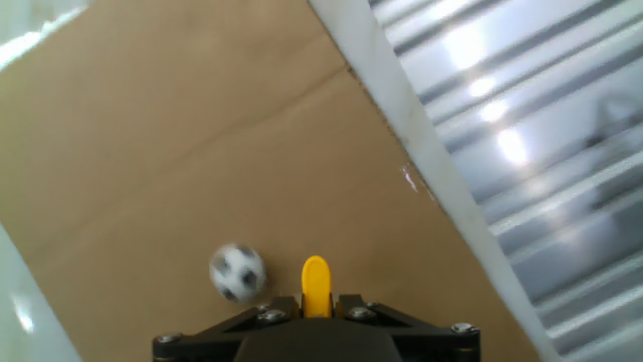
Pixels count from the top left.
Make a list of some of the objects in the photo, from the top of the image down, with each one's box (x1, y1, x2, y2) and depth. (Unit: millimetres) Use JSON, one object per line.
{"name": "brown cardboard sheet", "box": [0, 0, 538, 361], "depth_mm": 348}
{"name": "black and white ball", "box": [210, 244, 266, 302], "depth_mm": 309}

